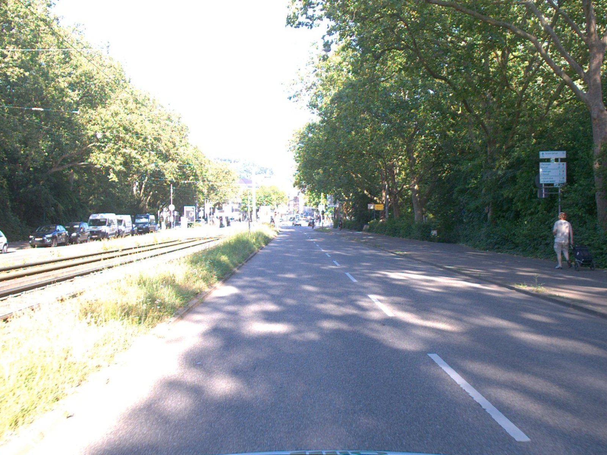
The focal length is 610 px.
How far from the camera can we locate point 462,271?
1934cm

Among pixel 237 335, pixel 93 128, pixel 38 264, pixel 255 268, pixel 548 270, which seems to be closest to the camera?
pixel 237 335

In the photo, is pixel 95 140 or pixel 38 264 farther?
pixel 95 140

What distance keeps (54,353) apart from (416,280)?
11689 millimetres

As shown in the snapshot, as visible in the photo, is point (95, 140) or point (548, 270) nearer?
point (548, 270)

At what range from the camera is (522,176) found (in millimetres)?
25366

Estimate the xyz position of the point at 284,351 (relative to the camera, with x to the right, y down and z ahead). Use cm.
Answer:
(-22, 139, 720)

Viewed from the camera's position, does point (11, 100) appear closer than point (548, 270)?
No

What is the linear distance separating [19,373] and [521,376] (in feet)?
15.2

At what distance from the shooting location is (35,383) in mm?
4860

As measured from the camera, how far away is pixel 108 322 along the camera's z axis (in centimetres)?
788

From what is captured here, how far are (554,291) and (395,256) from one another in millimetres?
14848

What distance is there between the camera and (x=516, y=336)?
8.38 metres

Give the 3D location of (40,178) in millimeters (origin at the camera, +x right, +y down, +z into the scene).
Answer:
(-22950, -4068, 53594)

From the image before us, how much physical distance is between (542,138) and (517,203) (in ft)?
13.1

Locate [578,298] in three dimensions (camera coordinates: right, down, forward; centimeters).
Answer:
(525, 130, 1165)

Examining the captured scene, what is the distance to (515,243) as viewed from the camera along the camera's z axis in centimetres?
2712

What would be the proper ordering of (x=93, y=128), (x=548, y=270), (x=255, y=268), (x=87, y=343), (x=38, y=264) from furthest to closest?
(x=93, y=128), (x=38, y=264), (x=255, y=268), (x=548, y=270), (x=87, y=343)

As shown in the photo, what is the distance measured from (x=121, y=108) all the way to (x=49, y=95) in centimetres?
1653

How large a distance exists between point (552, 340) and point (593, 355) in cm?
93

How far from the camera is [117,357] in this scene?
649 centimetres

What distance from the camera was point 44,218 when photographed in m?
61.5

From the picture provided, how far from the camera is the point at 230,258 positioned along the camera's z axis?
1912 cm
